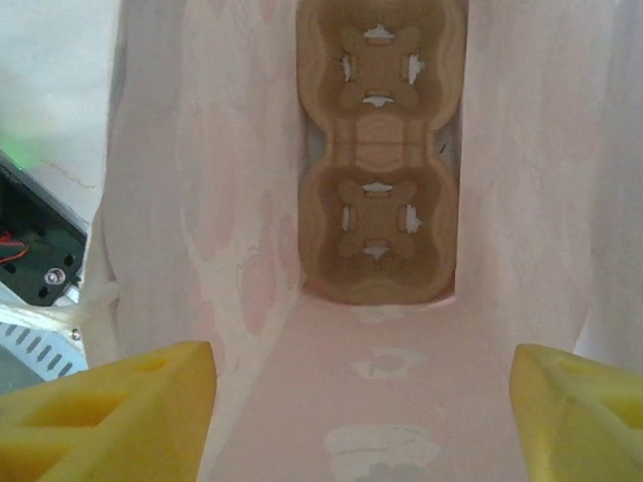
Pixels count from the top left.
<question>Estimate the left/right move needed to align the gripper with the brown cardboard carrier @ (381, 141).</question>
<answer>12 mm right.</answer>
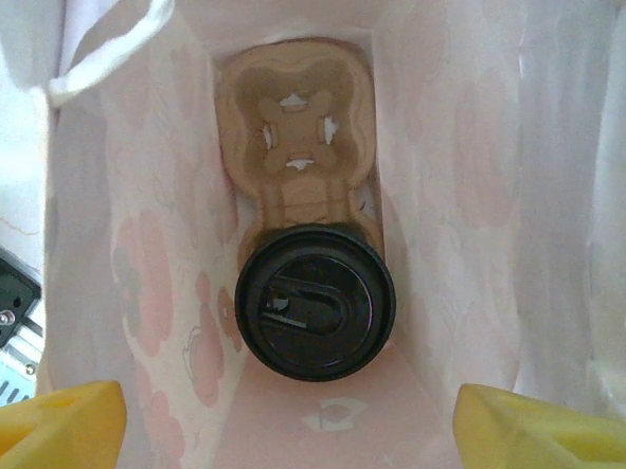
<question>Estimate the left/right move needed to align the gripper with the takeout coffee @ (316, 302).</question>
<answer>14 mm right.</answer>
